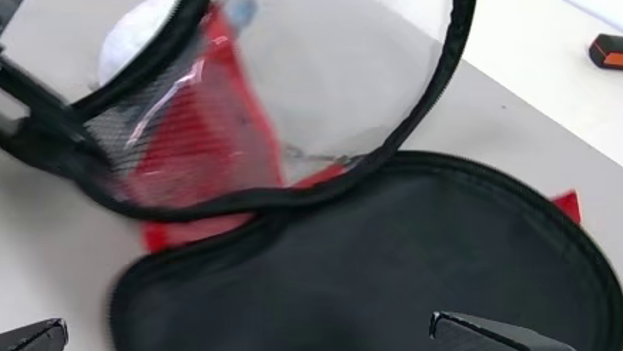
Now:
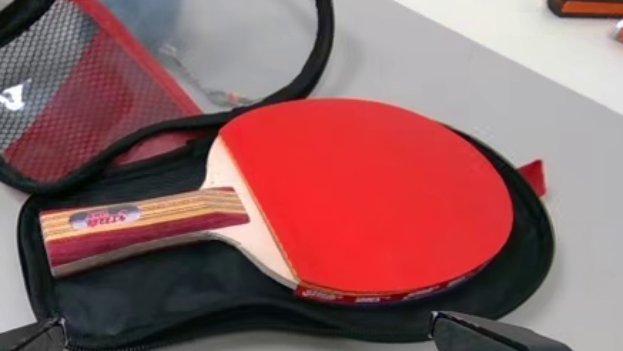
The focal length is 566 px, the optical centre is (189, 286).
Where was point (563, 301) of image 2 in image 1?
out of view
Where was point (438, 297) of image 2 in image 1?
out of view
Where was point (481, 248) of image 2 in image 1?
out of view
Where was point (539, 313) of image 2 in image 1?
out of view
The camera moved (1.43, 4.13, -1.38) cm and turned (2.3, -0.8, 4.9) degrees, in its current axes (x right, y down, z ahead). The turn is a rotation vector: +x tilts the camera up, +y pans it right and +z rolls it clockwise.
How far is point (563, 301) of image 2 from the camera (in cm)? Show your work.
Match in image 1: out of view, so can't triangulate
Depth ~ 24.7 cm
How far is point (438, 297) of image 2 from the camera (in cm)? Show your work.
Match in image 1: out of view, so can't triangulate
Depth ~ 23.9 cm
